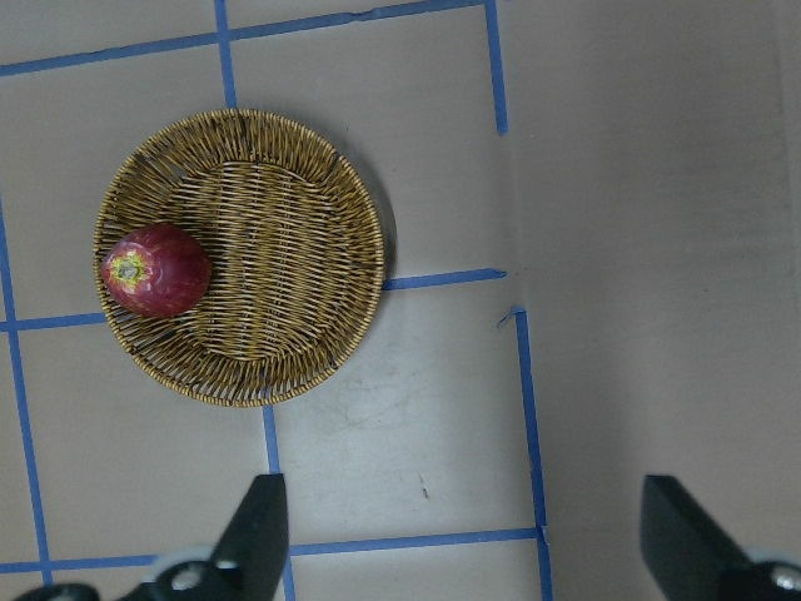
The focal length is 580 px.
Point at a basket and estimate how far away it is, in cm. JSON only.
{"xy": [289, 237], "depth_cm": 52.1}
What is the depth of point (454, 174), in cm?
51.5
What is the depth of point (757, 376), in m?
0.505
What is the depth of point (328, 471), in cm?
53.4
